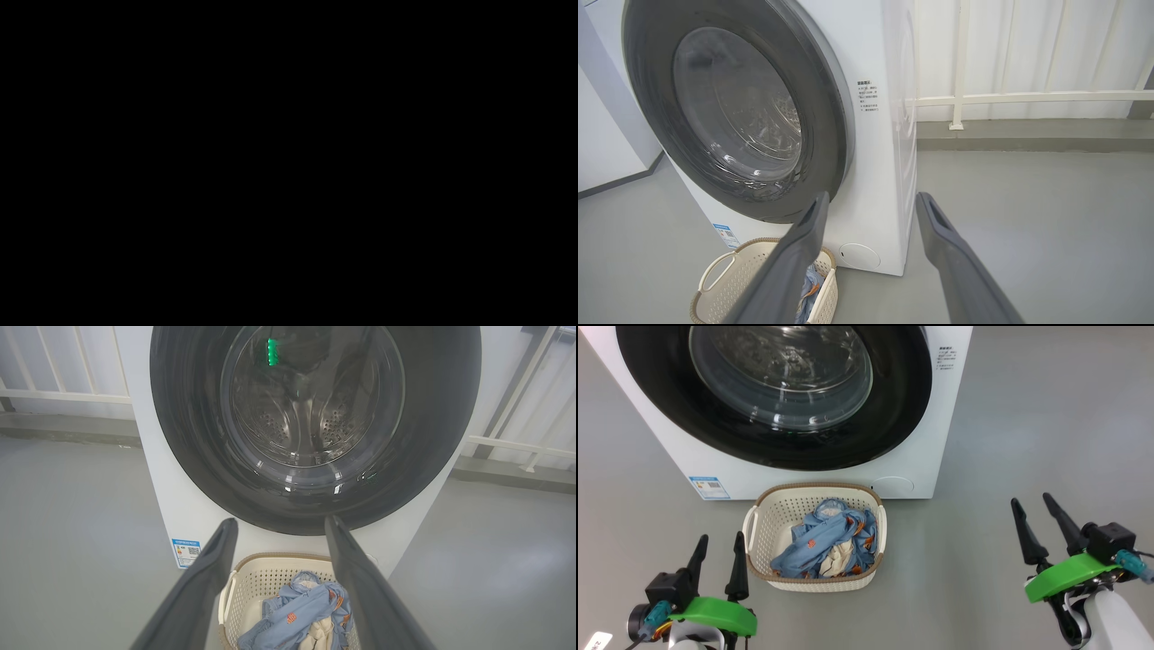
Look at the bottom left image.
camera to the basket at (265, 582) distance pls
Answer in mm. 534 millimeters
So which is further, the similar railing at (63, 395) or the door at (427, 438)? the similar railing
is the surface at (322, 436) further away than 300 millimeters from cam yes
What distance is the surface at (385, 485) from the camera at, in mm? 389 millimeters
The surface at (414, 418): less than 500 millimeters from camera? yes
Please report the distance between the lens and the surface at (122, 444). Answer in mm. 1142 millimeters
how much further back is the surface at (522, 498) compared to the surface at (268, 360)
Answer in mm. 727 millimeters
